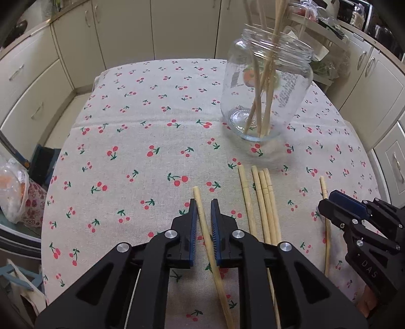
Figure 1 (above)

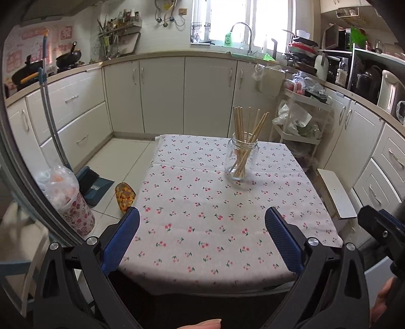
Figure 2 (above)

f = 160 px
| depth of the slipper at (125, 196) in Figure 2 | 0.73m |
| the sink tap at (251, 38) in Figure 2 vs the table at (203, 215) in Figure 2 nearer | the table |
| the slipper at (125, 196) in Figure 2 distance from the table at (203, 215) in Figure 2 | 0.56m |
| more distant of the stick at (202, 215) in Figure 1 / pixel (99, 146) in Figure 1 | pixel (99, 146) in Figure 1 |
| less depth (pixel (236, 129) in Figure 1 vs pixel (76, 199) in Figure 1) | pixel (76, 199) in Figure 1 |
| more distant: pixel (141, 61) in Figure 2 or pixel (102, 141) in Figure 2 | pixel (102, 141) in Figure 2 |
